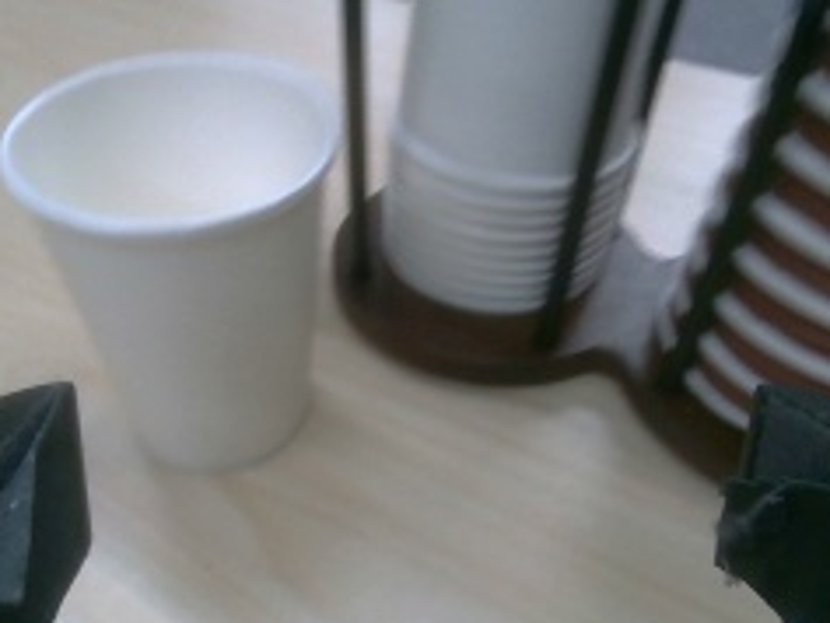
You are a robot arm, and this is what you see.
1. What would you say the width of the cup at pixel 180,243 is? Tell me briefly.
That'd be about 5.9 cm.
2. How long is it, the cup at pixel 180,243? Tell me briefly.
Approximately 10.3 cm.
3. Estimate the distance from the camera to the cup at pixel 180,243. Tell me briefly.
The depth is 14.6 cm.
